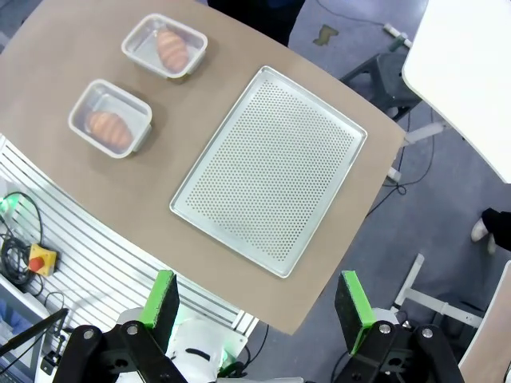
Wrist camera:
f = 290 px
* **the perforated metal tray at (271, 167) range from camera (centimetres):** 65
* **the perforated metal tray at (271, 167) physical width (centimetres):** 31
